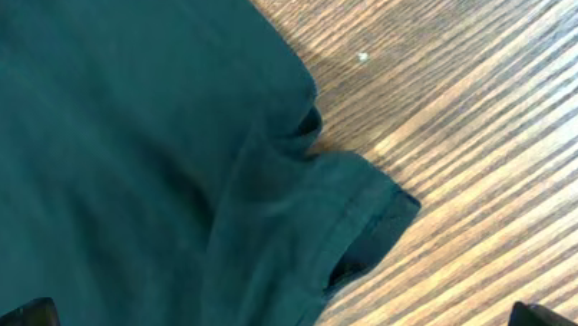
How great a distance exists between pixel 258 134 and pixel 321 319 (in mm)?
79

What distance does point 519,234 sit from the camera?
6.43 inches

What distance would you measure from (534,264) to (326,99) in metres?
0.095

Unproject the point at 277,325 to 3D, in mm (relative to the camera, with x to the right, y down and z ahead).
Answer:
(-4, 63, 182)

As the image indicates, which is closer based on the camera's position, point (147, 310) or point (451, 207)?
point (451, 207)

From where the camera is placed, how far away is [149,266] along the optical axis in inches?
7.46

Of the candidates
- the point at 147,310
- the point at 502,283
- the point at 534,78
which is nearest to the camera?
the point at 534,78

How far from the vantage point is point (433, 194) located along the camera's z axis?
16.4cm

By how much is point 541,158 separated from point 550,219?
0.073ft

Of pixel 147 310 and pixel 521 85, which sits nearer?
pixel 521 85

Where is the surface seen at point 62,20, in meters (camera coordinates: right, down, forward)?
(-0.082, -0.052, 0.168)

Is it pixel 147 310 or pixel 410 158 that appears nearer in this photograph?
pixel 410 158

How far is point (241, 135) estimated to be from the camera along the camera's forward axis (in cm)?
16.9

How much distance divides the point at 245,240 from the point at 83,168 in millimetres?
70

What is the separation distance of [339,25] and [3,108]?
0.439 ft

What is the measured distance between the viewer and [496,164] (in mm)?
158

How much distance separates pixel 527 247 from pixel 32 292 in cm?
20.2

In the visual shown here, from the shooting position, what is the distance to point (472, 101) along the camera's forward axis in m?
0.154

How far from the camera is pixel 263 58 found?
0.525ft

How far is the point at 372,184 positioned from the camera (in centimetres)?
16.4

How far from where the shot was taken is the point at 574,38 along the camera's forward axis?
0.470 feet

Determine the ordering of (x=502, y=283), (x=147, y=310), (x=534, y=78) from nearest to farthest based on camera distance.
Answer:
1. (x=534, y=78)
2. (x=502, y=283)
3. (x=147, y=310)

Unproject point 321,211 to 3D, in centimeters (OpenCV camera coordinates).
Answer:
(1.2, 1.8, 16.8)
